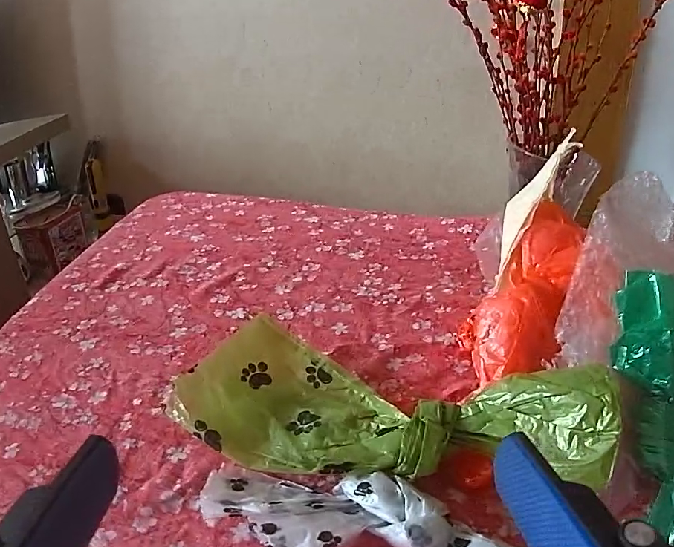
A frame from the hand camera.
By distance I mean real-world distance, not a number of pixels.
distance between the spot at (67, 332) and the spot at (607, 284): 31.8cm.
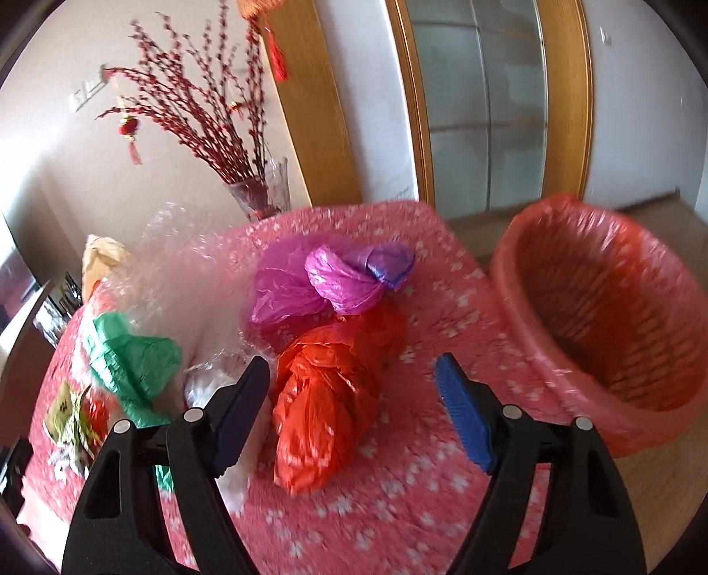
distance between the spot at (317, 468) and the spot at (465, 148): 137.4cm.
